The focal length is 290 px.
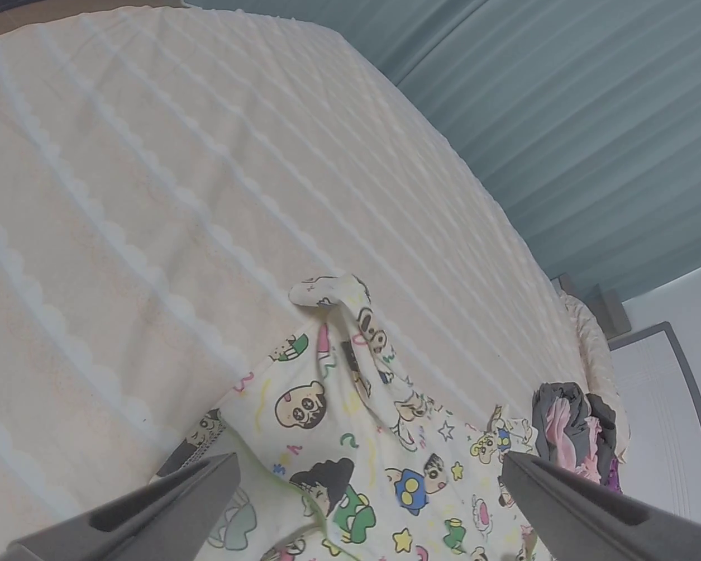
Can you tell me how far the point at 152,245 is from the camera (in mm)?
210

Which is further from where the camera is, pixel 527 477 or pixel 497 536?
pixel 497 536

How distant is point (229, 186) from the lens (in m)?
0.29

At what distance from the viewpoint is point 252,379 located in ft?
0.69

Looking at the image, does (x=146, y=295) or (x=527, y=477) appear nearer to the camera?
(x=527, y=477)

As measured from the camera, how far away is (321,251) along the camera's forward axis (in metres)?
0.33

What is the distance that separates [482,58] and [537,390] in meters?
1.28

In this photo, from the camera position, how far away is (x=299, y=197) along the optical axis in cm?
34.7

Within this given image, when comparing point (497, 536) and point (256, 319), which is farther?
point (497, 536)

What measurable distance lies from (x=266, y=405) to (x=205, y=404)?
45 millimetres

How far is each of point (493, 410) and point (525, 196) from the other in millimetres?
1228

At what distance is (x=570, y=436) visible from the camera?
0.44 m

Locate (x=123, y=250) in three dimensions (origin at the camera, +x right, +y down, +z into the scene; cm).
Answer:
(-17.6, -2.8, 19.3)

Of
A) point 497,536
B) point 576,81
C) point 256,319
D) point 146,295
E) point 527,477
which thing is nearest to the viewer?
point 527,477

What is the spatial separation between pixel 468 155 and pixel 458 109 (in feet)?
0.71

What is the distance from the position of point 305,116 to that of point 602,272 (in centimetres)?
179.2

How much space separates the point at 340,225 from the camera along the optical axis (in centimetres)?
37.0

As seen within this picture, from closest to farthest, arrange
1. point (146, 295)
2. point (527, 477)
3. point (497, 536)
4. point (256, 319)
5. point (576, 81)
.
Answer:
point (527, 477)
point (146, 295)
point (256, 319)
point (497, 536)
point (576, 81)

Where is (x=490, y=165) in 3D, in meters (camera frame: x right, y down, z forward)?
(0.648, -0.555, 1.243)

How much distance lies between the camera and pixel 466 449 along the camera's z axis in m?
0.31

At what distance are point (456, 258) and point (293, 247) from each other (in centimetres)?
35.6

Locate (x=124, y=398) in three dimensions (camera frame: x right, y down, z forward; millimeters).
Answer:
(-147, 71, 150)

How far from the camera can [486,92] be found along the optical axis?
1.07 m
